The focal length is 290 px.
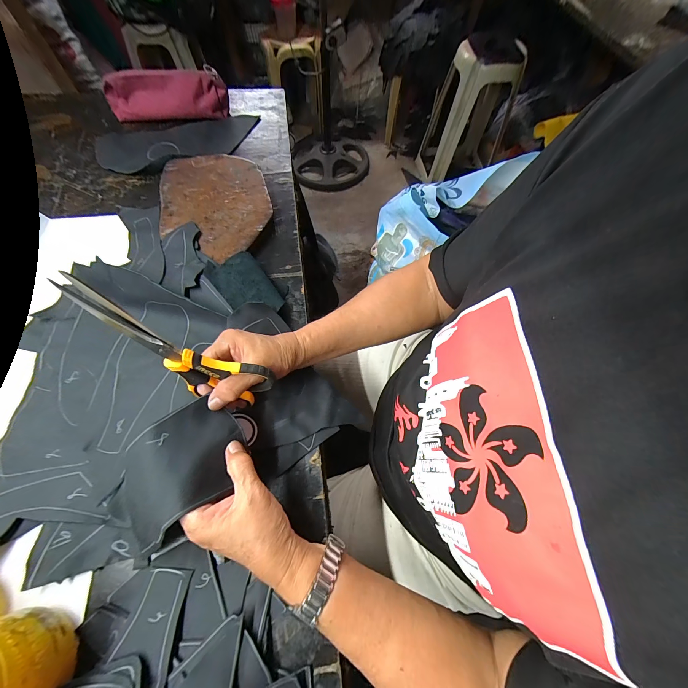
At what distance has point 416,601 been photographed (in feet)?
0.847

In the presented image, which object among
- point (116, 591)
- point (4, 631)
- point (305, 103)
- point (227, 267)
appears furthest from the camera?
point (305, 103)

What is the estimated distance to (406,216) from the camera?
510mm

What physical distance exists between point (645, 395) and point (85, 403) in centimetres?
49.1

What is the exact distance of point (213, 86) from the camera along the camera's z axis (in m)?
0.595

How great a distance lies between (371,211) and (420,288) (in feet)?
4.377

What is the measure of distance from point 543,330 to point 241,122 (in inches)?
28.85

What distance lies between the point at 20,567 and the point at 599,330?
0.506 m

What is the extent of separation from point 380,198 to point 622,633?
1.718 metres

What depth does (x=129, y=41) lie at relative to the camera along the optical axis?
1353 mm

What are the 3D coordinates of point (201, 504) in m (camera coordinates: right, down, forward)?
(-0.121, 0.137, 0.246)

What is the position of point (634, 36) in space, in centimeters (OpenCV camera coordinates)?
(74.9, -79.5, 74.6)

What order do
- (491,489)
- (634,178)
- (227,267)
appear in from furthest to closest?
(227,267) > (491,489) > (634,178)

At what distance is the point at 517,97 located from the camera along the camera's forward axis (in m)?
1.228

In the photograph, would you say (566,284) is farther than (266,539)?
No

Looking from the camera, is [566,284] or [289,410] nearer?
[566,284]

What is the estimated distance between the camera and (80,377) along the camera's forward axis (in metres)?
0.353

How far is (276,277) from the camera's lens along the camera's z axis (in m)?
0.443

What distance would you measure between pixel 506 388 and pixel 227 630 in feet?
1.015

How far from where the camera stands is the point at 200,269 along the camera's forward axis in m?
0.408

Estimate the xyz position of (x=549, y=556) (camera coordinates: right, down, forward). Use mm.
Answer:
(114, 118, 160)

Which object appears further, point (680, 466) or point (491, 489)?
point (491, 489)

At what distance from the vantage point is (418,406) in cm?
29.6
